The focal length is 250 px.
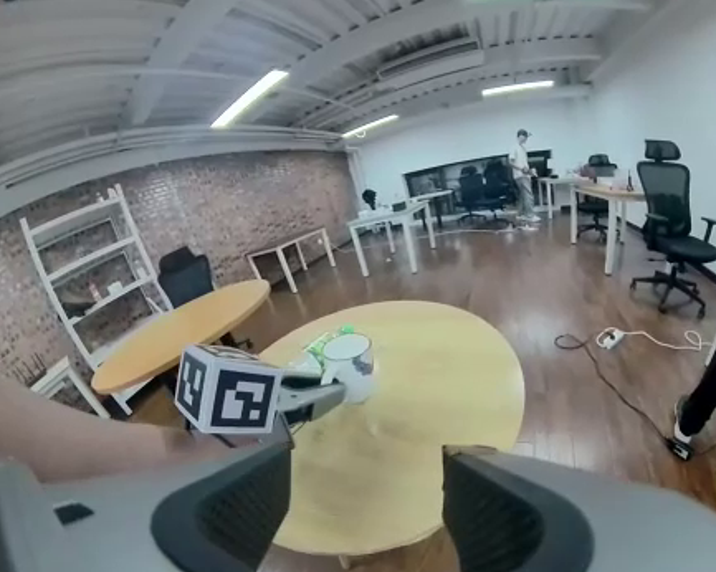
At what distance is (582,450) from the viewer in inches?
24.79

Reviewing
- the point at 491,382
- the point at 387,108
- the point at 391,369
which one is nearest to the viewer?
the point at 491,382

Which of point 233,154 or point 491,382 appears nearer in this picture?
point 491,382

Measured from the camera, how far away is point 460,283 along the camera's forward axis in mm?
2338

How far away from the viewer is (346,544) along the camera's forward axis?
17.0 cm

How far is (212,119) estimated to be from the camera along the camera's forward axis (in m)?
3.216

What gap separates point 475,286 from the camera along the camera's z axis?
2.186 meters

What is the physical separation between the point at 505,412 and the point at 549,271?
97.26 inches

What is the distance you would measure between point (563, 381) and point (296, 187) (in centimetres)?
496.2

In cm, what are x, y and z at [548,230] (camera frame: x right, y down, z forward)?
(290.3, -94.0, 329.5)

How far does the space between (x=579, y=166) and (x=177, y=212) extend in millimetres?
6418

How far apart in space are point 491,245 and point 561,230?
1.255 meters

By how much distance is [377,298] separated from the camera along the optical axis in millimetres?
2522

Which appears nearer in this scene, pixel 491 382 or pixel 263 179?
pixel 491 382

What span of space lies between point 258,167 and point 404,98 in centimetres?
315.0

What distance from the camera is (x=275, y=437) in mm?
209

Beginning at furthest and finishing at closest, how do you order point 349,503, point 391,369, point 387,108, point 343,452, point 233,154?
point 387,108 → point 233,154 → point 391,369 → point 343,452 → point 349,503

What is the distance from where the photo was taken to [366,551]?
0.161 m

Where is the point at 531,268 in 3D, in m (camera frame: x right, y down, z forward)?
(1.748, -0.221, 2.233)

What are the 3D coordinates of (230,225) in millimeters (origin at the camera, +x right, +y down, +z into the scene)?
(-1877, -928, 3506)

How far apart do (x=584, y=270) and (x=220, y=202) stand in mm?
4519

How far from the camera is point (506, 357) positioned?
359 mm

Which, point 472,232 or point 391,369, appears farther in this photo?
point 472,232
